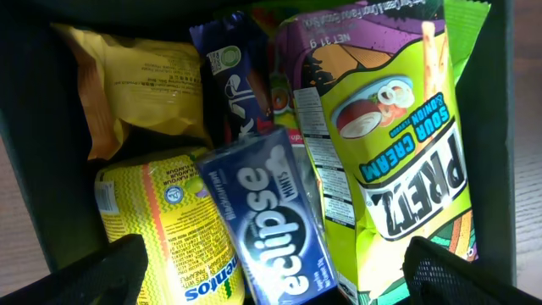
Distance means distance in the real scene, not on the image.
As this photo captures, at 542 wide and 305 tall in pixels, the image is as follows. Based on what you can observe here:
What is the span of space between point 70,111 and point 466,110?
19.3 cm

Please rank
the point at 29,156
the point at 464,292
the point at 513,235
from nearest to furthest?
the point at 464,292, the point at 29,156, the point at 513,235

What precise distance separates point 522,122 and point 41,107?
0.32m

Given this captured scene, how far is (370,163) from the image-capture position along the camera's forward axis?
0.369 feet

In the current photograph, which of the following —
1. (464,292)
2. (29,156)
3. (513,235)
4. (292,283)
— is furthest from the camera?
(513,235)

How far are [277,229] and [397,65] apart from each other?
0.08 meters

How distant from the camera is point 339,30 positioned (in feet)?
0.36

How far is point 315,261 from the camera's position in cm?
11.6

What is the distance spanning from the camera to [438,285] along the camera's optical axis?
0.08 metres

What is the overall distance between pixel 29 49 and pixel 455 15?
0.18 meters

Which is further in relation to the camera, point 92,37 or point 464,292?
point 92,37

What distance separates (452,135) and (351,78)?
0.06m

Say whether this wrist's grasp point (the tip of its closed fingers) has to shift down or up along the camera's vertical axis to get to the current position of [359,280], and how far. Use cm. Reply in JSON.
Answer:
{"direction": "down", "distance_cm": 2.7}

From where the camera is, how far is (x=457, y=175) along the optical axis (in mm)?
131

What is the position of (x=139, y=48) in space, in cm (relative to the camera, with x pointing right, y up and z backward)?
(-5.8, 4.5, -11.8)

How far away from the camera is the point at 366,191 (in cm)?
11.5

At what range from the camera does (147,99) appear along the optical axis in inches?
4.64

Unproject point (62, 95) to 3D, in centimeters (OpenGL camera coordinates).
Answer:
(-9.1, 2.5, -11.7)

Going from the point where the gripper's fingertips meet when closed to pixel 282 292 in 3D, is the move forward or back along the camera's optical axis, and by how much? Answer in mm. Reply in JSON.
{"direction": "forward", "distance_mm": 21}

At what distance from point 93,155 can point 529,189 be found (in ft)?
1.09

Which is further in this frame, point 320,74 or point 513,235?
point 513,235

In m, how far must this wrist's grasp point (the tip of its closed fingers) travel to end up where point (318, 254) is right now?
0.03

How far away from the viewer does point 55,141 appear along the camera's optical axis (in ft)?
0.36

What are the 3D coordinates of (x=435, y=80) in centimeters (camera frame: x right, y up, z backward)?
(7.1, 3.2, -11.8)

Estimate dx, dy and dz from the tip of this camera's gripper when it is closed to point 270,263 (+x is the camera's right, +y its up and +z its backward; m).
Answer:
(0.000, -0.012, -0.018)

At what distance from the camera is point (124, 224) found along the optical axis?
0.11m

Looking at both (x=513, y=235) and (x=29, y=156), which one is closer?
(x=29, y=156)
